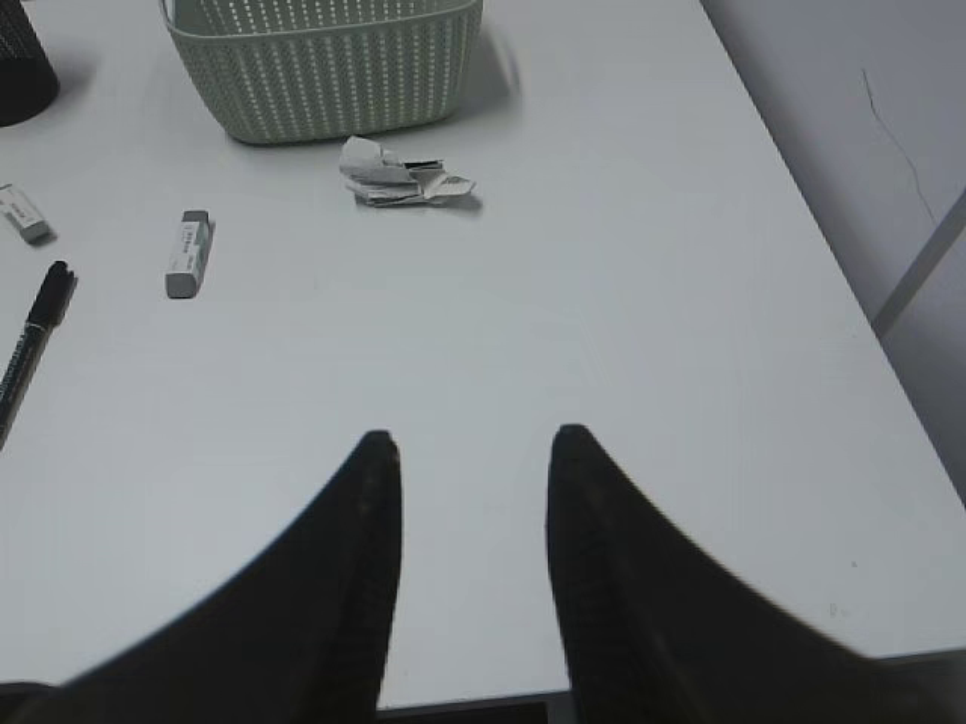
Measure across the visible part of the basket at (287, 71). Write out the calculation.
Physical size ≈ 18.0 cm
Edge pixels: (187, 71), (465, 71)
Size in the image = 465 − 187 = 278 px
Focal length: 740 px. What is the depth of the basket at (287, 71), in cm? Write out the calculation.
Distance from the camera = focal length × physical size / size in the image = 740 × 18.0 / 278 = 47.9 cm
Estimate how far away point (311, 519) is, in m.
0.089
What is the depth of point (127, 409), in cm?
39.5
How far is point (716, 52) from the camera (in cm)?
60.5
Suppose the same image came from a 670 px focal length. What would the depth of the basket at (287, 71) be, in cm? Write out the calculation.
Distance from the camera = focal length × physical size / size in the image = 670 × 18.0 / 278 = 43.4 cm
